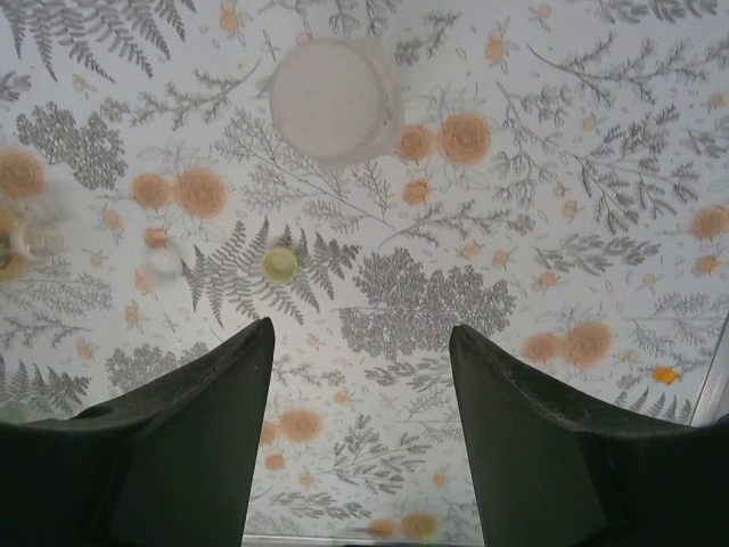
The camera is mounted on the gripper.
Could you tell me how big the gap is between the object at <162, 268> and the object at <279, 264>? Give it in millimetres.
69mm
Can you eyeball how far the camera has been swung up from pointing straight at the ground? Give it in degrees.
20°
